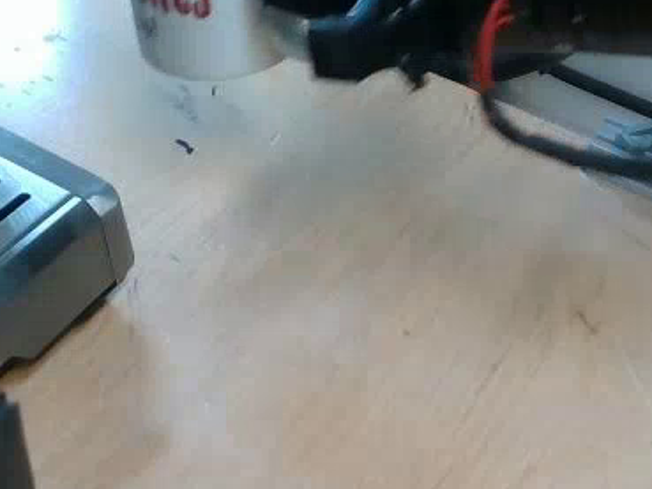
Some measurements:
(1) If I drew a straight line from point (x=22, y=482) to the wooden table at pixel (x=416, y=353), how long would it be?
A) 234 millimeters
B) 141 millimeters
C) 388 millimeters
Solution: C
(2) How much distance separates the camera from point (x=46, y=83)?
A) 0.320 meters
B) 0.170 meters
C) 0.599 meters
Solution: C
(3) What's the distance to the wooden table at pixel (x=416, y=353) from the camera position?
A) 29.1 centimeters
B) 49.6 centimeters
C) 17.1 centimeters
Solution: B
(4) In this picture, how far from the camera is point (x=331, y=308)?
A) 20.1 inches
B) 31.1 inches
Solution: A
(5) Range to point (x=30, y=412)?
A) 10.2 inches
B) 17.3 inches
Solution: B
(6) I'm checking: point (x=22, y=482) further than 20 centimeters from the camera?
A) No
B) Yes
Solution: A
